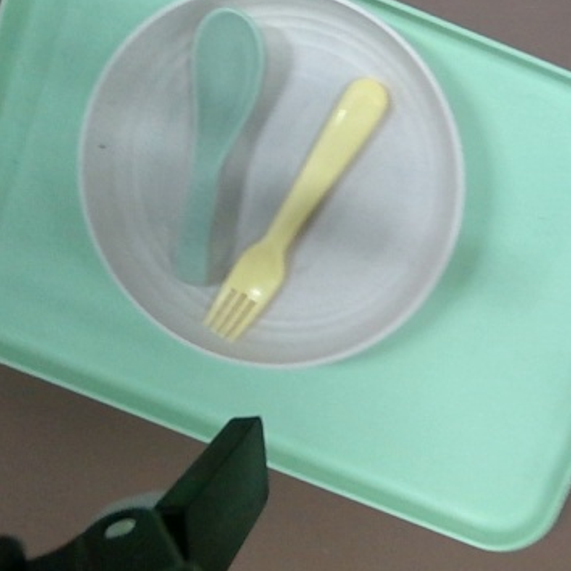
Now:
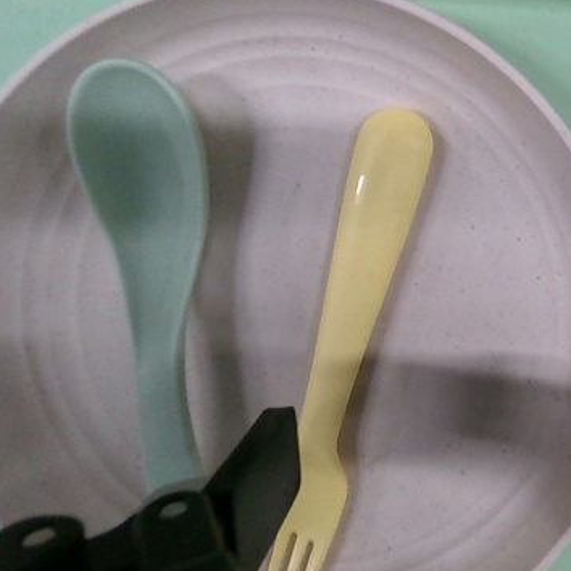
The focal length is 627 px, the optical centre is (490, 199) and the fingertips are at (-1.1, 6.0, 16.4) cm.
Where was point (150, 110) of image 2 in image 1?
[242, 40]
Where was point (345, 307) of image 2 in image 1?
[312, 176]
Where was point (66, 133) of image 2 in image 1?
[194, 38]
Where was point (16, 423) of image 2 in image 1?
[113, 185]
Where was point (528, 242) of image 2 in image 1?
[420, 173]
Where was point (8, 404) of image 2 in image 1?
[112, 173]
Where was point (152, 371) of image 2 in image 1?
[200, 179]
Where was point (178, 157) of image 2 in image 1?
[247, 68]
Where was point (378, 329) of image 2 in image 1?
[326, 194]
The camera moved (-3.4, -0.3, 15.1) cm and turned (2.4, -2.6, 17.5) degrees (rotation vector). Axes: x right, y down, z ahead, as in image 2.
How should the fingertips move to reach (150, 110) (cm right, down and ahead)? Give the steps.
In image 1: (242, 40)
Lens distortion: small
Without the rotation = (242, 40) rotated by (-2.4, 2.6, -17.5) degrees = (244, 145)
Parallax in x = 244 - 150 = 94 px
Pixels from centre = 244 - 490 = -246 px
Depth = (focal length * move right - pixels from centre * move ahead) / parallax = (627 * (-3.4) - (-246) * 15.1) / 94 = (-2131.8 - (-3714.6)) / 94 = 1582.8 / 94 = 16.8 cm
Right of the camera = (x - centre x) * depth / focal length = (150 - 490) * 16.8 / 627 = -9.1 cm
Down from the camera = (y - centre y) * depth / focal length = (110 - 199) * 16.8 / 627 = -2.4 cm
Offset = (right, down, depth) - fingertips = (-9.1, -2.4, 16.8) - (-1.1, 6.0, 16.4) = (-8.0, -8.4, 0.4) cm
If I closed now, would that point be between the fingertips? no
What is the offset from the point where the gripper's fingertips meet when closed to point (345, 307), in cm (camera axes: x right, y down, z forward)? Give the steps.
In image 1: (312, 176)
Lens distortion: small
Without the rotation = (312, 176) rotated by (-2.4, 2.6, -17.5) degrees = (347, 252)
Parallax in y = 252 - 307 = -55 px
Pixels from centre = 252 - 199 = 53 px
Depth = (focal length * move down - pixels from centre * move ahead) / parallax = (627 * (-0.3) - 53 * 15.1) / (-55) = (-188.1 - 800.3) / (-55) = -988.4 / (-55) = 18.0 cm
Right of the camera = (x - centre x) * depth / focal length = (345 - 490) * 18.0 / 627 = -4.2 cm
Down from the camera = (y - centre y) * depth / focal length = (307 - 199) * 18.0 / 627 = 3.1 cm
Offset = (right, down, depth) - fingertips = (-4.2, 3.1, 18.0) - (-1.1, 6.0, 16.4) = (-3.1, -2.9, 1.6) cm
If I closed now, would that point be between the fingertips? no
